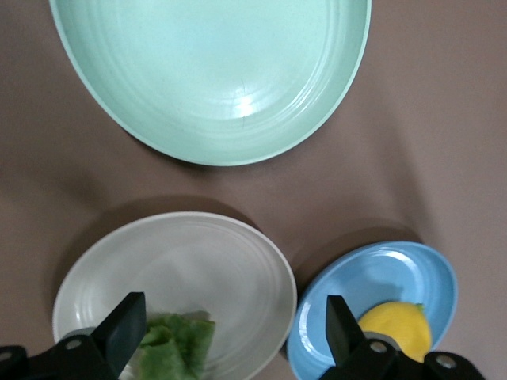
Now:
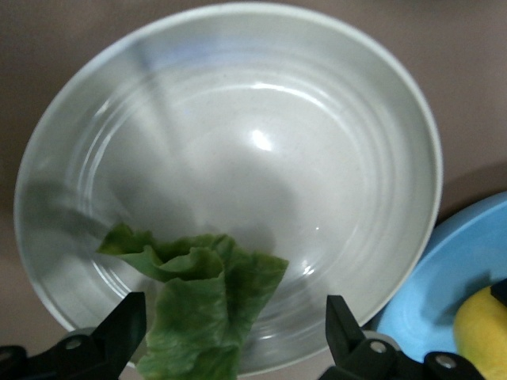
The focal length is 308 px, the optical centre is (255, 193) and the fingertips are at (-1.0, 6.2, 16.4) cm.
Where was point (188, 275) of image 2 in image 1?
[153, 344]
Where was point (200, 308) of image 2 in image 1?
[164, 362]
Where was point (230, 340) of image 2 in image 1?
[188, 377]
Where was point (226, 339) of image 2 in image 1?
[185, 376]
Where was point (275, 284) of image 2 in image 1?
[208, 339]
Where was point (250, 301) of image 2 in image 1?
[197, 351]
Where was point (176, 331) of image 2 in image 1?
[153, 377]
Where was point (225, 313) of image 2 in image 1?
[180, 362]
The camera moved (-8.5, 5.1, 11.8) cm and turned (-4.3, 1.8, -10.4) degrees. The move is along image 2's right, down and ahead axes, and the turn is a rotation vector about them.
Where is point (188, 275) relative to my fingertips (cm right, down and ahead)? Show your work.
Match in image 1: (153, 344)
Lens distortion: small
With the camera's turn undone = (153, 344) rotated by (4.3, -1.8, 10.4) degrees = (122, 297)
Shift in x = 122 - 188 = -66 px
Pixels from centre = 122 - 255 = -133 px
Depth = (focal length * move right - pixels from centre * move ahead) / shift = (308 * (-8.5) - (-133) * 11.8) / (-66) = (-2618 - (-1569.4)) / (-66) = -1048.6 / (-66) = 15.9 cm
Right of the camera = (x - centre x) * depth / focal length = (188 - 255) * 15.9 / 308 = -3.5 cm
Down from the camera = (y - centre y) * depth / focal length = (275 - 193) * 15.9 / 308 = 4.2 cm
Offset = (right, down, depth) - fingertips = (-3.5, 4.2, 15.9) - (-1.0, 6.2, 16.4) = (-2.5, -2.0, -0.5) cm
Between the fingers? no
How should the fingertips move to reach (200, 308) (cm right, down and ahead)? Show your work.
Match in image 1: (164, 362)
Lens distortion: small
With the camera's turn undone = (164, 362) rotated by (4.3, -1.8, 10.4) degrees = (130, 316)
Shift in x = 130 - 200 = -70 px
Pixels from centre = 130 - 255 = -125 px
Depth = (focal length * move right - pixels from centre * move ahead) / shift = (308 * (-8.5) - (-125) * 11.8) / (-70) = (-2618 - (-1475)) / (-70) = -1143 / (-70) = 16.3 cm
Right of the camera = (x - centre x) * depth / focal length = (200 - 255) * 16.3 / 308 = -2.9 cm
Down from the camera = (y - centre y) * depth / focal length = (308 - 193) * 16.3 / 308 = 6.1 cm
Offset = (right, down, depth) - fingertips = (-2.9, 6.1, 16.3) - (-1.0, 6.2, 16.4) = (-1.9, -0.1, -0.1) cm
Between the fingers? yes
